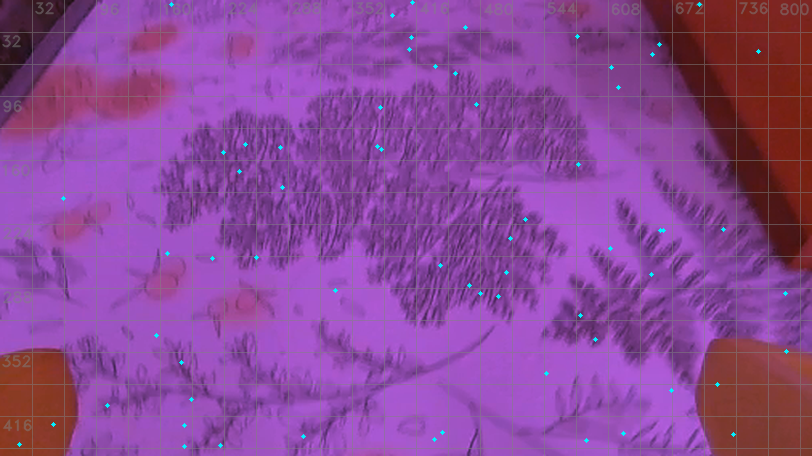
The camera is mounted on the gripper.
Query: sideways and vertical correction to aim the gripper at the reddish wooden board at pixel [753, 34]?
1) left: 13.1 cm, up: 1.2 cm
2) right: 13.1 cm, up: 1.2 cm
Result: 2
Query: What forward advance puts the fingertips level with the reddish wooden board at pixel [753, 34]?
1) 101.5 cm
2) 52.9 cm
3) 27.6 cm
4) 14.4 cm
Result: 4
